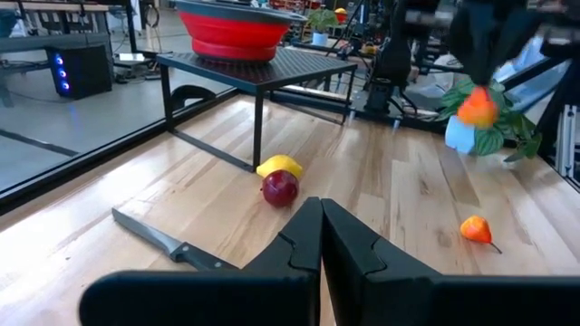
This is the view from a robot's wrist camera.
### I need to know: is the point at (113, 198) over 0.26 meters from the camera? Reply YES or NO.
YES

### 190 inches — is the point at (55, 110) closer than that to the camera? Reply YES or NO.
YES

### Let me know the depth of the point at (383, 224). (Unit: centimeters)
about 37.8 centimeters

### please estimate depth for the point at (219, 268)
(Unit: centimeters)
about 27.2 centimeters

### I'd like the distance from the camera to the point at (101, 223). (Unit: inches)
about 12.6 inches

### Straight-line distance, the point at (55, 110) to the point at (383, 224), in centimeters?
about 326.2 centimeters

